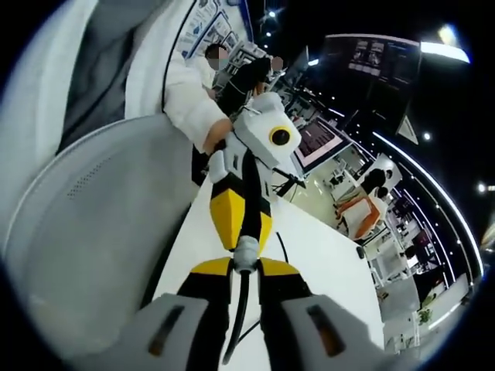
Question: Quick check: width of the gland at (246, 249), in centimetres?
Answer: Roughly 1.9 cm.

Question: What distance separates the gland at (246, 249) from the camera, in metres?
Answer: Around 0.120 m.

